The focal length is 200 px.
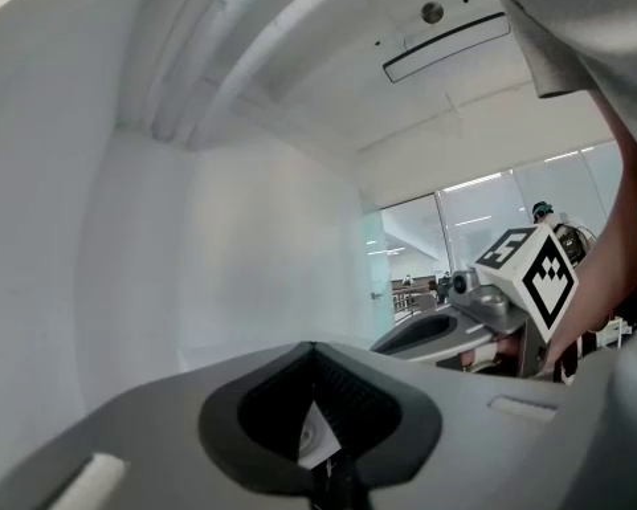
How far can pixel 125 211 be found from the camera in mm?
744

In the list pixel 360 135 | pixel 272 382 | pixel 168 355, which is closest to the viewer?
pixel 272 382

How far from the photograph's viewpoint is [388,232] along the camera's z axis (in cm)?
295.1

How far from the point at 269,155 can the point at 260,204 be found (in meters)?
0.487

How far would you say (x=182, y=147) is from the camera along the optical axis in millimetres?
997

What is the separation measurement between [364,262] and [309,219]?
0.888 metres

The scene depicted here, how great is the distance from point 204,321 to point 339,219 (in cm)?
156.3

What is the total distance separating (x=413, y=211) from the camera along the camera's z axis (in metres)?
2.732

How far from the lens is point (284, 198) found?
1.553 meters

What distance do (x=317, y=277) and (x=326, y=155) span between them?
1417 mm

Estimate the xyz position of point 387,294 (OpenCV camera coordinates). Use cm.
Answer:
(88.3, 51.4, 248.8)

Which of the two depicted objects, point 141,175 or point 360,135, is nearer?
point 141,175

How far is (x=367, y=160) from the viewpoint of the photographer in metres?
2.508

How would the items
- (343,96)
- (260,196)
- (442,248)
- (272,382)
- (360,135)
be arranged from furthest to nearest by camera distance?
(442,248) → (360,135) → (343,96) → (260,196) → (272,382)

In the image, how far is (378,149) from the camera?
7.725 feet

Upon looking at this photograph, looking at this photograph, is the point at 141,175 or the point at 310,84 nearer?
the point at 141,175

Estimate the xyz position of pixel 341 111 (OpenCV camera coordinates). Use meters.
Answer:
(0.256, -1.535, 1.853)

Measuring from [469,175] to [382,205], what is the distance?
126.2cm

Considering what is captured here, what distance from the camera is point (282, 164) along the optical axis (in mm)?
1610

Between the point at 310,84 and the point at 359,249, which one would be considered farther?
the point at 359,249

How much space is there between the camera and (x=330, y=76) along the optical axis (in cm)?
145.8

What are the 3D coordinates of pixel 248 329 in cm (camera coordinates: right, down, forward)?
(-42.2, 45.5, 113.8)

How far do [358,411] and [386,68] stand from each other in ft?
6.761
